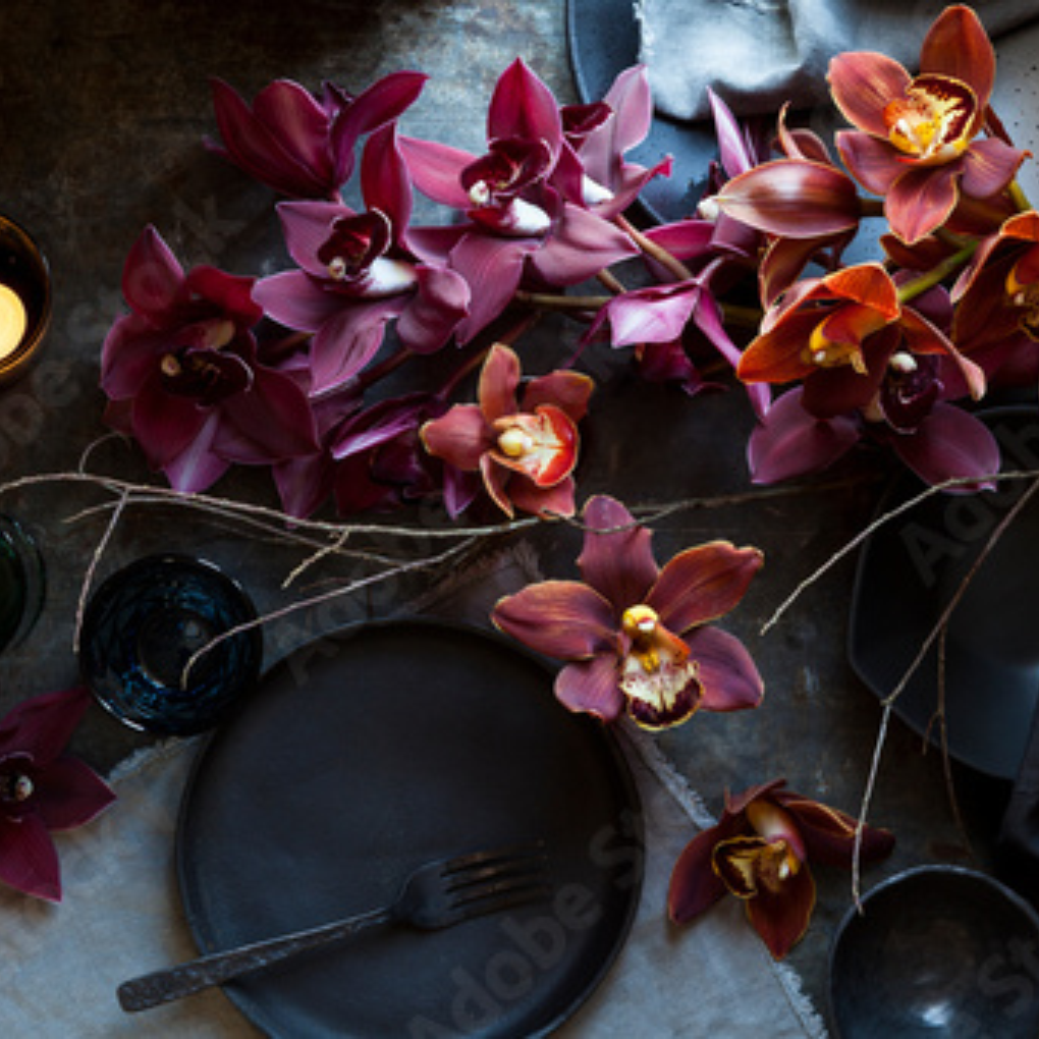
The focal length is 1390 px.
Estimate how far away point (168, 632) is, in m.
0.977
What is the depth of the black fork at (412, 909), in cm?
99.2
